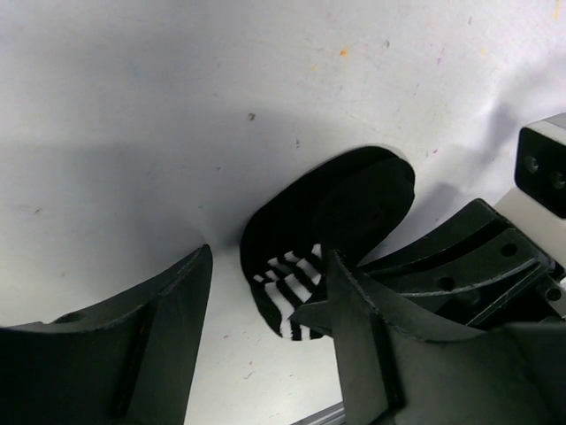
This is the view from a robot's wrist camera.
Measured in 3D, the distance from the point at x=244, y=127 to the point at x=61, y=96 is 5.8 cm.
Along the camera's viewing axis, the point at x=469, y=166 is 23.1 cm out.
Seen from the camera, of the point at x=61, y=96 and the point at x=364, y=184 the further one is the point at x=364, y=184.
